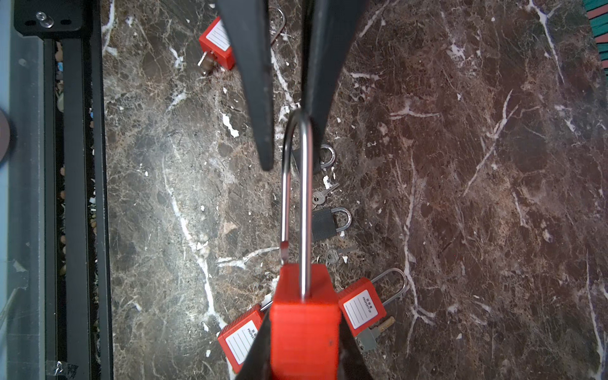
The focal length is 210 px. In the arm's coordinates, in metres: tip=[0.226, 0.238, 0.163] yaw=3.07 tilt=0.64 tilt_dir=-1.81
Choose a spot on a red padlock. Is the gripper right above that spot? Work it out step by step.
Red padlock: at (304, 322)
Where the gripper would land: (299, 318)
Gap right in the image ≈ -0.003 m
Gap up in the image ≈ 0.010 m
Image right, in the arm's axes = (cos(yaw), sin(yaw)) = (cos(3.07), sin(3.07)) = (-0.997, 0.072)
Image up, in the arm's axes = (-sin(yaw), cos(yaw)) = (-0.072, -0.997)
Move = gap right × image right + gap up × image up = -0.003 × (-0.997, 0.072) + 0.010 × (-0.072, -0.997) = (0.002, -0.010) m
Target = tip + move = (0.226, 0.238) + (0.002, -0.010) = (0.228, 0.228) m
Length of the move = √(0.002² + (-0.010)²) = 0.010 m
Lined up (within 0.02 m)? 0.010 < 0.02, so yes
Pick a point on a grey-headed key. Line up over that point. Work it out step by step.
Grey-headed key: at (370, 336)
Where the gripper would land: (299, 318)
Gap right in the image ≈ 0.100 m
Gap up in the image ≈ -0.076 m
Image right, in the arm's axes = (cos(yaw), sin(yaw)) = (cos(3.07), sin(3.07)) = (-0.997, 0.072)
Image up, in the arm's axes = (-sin(yaw), cos(yaw)) = (-0.072, -0.997)
Move = gap right × image right + gap up × image up = 0.100 × (-0.997, 0.072) + (-0.076) × (-0.072, -0.997) = (-0.094, 0.083) m
Target = tip + move = (0.226, 0.238) + (-0.094, 0.083) = (0.132, 0.321) m
Length of the move = √((-0.094)² + 0.083²) = 0.125 m
Lined up before moving (within 0.02 m)? 0.125 ≥ 0.02, so no
